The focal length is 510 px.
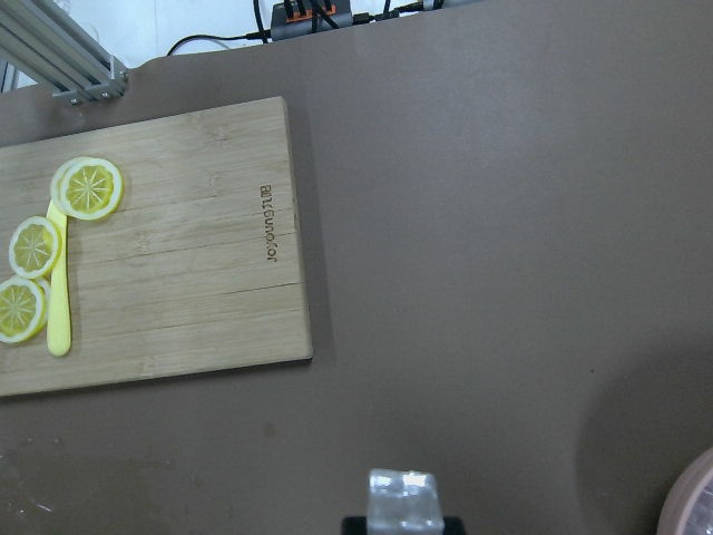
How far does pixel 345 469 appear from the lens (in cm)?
42.7

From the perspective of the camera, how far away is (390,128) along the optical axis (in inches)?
18.53

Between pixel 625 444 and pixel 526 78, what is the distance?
318 mm

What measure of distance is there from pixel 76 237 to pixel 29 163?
0.10 m

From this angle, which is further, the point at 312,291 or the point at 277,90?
the point at 277,90

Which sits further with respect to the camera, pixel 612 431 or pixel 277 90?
pixel 277 90

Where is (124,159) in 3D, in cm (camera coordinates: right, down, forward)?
(-21.9, -9.9, 48.3)

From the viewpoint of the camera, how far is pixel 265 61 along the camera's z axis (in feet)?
1.64

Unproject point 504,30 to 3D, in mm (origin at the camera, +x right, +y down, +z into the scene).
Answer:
(134, -215, 471)

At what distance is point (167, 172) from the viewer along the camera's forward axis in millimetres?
475

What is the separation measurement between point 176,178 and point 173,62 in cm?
12.8

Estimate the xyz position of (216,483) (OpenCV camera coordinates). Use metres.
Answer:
(-0.120, 0.185, 0.439)

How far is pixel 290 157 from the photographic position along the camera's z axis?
18.33 inches

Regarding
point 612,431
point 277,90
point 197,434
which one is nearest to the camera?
point 612,431

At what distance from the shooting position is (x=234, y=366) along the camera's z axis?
440 mm

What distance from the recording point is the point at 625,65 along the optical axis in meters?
0.45

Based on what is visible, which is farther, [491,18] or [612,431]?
[491,18]

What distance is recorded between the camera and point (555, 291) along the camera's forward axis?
0.43m

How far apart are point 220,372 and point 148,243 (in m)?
0.13

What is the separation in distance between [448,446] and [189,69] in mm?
425

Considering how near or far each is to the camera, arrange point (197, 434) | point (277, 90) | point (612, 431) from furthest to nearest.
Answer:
point (277, 90)
point (197, 434)
point (612, 431)

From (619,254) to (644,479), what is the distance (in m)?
0.18

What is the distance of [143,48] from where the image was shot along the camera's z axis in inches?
25.28
